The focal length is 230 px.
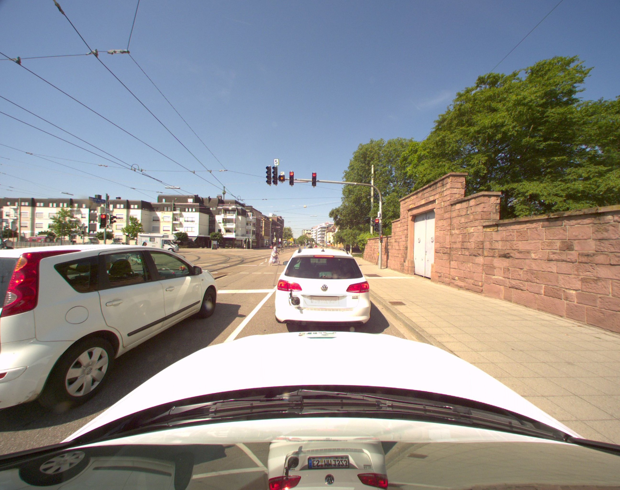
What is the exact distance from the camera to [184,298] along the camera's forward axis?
396 centimetres

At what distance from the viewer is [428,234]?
10.1 m

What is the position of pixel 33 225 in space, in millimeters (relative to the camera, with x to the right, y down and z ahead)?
(-74966, -4930, 61940)

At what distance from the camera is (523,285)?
5186 millimetres

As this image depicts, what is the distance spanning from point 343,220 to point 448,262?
72.2 ft

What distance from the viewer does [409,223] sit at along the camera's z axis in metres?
11.6

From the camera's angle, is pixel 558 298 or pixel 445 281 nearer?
pixel 558 298

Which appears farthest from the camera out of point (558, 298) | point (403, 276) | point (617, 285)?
point (403, 276)

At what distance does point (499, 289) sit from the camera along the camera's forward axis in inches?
232

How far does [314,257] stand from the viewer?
13.2ft

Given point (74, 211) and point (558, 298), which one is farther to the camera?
point (74, 211)

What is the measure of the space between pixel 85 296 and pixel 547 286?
7.37 m

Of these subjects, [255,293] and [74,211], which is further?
[74,211]

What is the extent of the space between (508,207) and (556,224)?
11735mm

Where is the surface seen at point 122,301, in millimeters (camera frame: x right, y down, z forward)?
(-2239, 669, 2712)

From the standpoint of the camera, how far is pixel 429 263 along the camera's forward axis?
10.0 m

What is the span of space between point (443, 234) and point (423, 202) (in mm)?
2126

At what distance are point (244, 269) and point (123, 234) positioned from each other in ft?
182

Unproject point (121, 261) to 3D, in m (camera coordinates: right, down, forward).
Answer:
(-2.63, 0.24, 3.17)

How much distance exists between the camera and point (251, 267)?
1544cm

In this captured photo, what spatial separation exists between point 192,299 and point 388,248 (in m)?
12.9

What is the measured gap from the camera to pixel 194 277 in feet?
14.3

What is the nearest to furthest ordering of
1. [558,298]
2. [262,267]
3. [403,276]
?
[558,298] < [403,276] < [262,267]
